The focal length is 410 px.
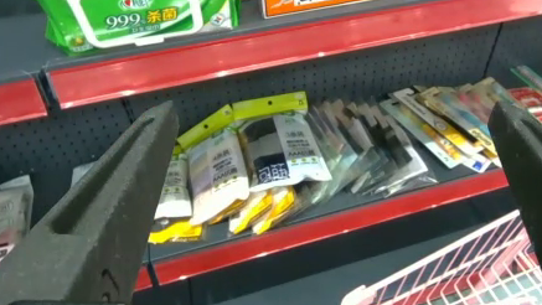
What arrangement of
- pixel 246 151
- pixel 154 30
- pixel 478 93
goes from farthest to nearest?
pixel 478 93 > pixel 246 151 > pixel 154 30

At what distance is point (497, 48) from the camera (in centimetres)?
94.7

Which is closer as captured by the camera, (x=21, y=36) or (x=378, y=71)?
(x=21, y=36)

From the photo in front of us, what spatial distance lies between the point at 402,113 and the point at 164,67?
0.595m

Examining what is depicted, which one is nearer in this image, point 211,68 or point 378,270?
point 211,68

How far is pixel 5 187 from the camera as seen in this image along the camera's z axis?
0.836 metres

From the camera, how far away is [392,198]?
2.457ft

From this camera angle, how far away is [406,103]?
0.900 metres

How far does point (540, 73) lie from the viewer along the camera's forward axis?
0.984 metres

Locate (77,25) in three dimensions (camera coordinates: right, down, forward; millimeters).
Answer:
(-184, -122, 401)

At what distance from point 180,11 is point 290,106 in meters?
0.452

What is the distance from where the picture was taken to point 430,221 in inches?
43.96

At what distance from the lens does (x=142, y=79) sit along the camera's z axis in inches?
17.43

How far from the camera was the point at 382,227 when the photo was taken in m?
1.117

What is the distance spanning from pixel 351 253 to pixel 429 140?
15.88 inches

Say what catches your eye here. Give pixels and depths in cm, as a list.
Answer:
- pink cart (488, 291): 105.8 cm

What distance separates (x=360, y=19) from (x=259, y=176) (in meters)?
0.335

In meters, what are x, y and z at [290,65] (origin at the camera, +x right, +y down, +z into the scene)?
(0.041, -0.180, 0.844)
